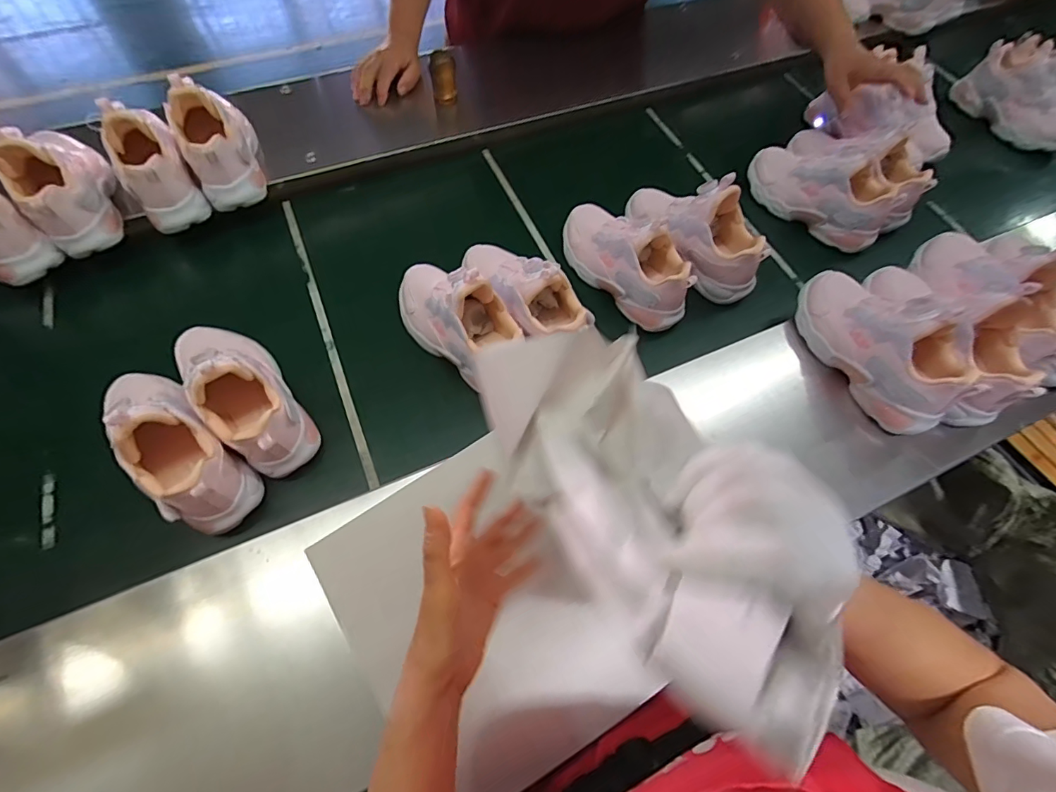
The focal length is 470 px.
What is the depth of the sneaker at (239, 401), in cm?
50.2
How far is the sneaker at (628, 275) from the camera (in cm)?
62.5
